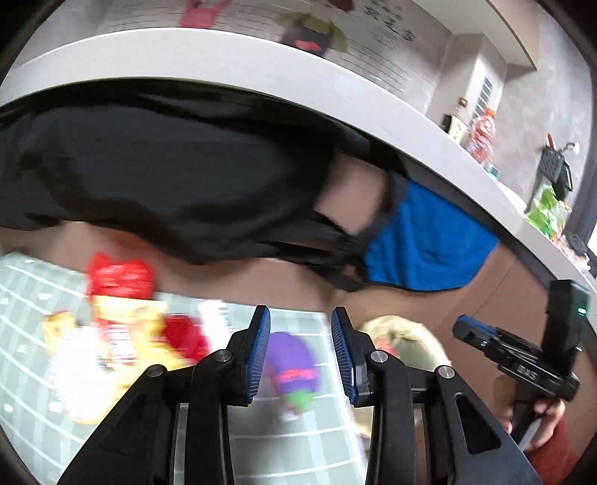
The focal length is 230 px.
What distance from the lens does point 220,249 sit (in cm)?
23.5

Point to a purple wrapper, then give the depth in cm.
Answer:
[293,362], 25.5 cm

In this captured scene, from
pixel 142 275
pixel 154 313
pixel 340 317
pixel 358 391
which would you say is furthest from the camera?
pixel 142 275

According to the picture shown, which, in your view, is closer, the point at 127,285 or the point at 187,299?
the point at 127,285

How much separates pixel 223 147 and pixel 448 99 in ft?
2.866

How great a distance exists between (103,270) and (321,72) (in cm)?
32.4

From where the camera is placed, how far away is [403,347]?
1.428 ft

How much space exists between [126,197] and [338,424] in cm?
34.8

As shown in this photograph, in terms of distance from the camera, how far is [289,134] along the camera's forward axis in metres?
0.192

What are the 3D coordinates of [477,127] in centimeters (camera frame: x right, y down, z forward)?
(55.7, -39.3, 47.4)

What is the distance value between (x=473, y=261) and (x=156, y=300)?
59.3 centimetres

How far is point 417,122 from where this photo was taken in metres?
0.193

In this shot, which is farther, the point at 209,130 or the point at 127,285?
the point at 127,285

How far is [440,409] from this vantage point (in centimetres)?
4.9

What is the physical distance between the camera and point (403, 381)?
0.198 feet

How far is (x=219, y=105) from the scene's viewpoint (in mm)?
162

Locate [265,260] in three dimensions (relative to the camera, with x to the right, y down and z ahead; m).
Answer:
(-0.043, 0.011, 0.294)

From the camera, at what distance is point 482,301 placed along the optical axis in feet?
1.442
